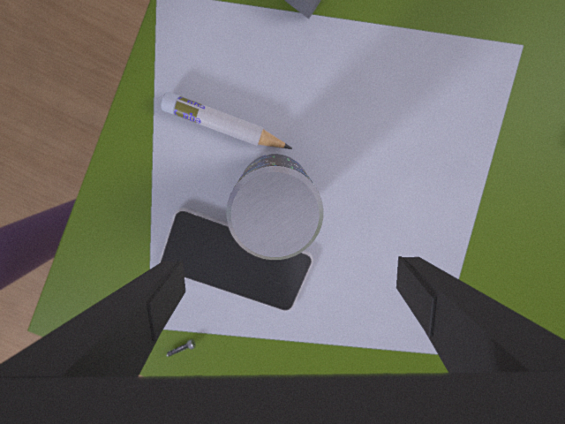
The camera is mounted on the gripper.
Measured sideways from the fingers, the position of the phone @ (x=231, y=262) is 2.4 in left.
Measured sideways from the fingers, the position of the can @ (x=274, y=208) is 0.4 in left.
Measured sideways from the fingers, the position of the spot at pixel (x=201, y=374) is 4.2 in left.
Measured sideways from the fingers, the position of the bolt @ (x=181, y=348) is 4.9 in left.
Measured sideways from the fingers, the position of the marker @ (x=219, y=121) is 2.6 in left.
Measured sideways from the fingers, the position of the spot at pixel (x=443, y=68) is 6.0 in right.
